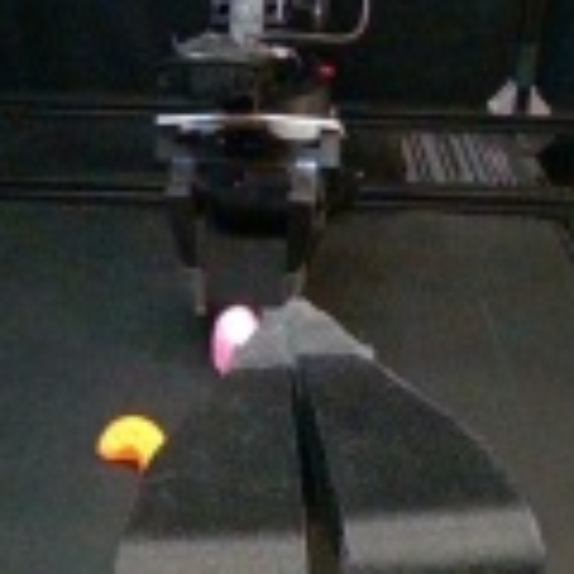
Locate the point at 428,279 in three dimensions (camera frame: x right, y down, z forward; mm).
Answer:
(137, -7, 743)

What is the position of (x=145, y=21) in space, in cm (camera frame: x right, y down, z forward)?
(-20.1, -28.3, 103.5)

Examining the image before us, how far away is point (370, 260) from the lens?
0.763 meters

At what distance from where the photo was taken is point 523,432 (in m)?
0.599

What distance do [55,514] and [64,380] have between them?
118 mm

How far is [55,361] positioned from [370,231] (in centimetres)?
34.3

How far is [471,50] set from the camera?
1051 millimetres

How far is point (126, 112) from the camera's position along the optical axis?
1.007 metres

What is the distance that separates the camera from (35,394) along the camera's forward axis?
1.995ft

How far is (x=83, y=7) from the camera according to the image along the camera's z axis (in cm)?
102.8

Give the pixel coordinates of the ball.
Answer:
(231, 337)

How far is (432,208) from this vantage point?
2.724ft

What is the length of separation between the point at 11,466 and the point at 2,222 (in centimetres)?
31.7

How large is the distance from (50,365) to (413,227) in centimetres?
39.3

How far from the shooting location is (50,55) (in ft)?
3.456
